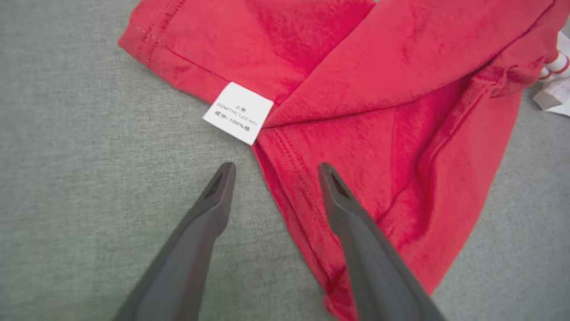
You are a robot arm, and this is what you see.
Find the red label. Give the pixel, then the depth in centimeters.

Not visible

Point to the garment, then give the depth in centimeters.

(378, 111), 13.5 centimeters

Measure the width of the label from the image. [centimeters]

2.6 centimeters

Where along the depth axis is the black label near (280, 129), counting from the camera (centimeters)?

Not in this picture

